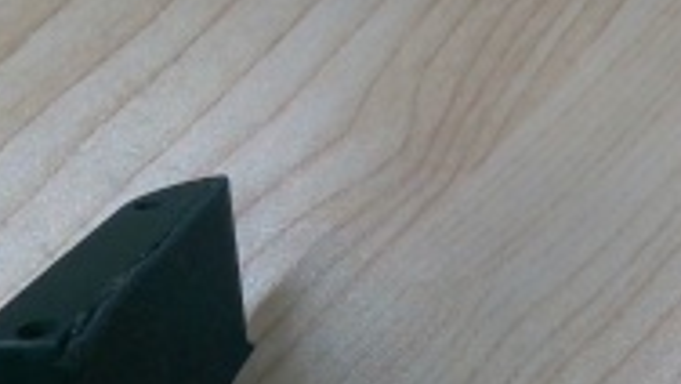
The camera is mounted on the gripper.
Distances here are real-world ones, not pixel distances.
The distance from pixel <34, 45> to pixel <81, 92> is thirteen millimetres.
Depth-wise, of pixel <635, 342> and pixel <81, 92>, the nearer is pixel <635, 342>.
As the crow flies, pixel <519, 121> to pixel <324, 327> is forty-one millimetres.
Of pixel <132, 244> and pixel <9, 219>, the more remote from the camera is pixel <9, 219>.
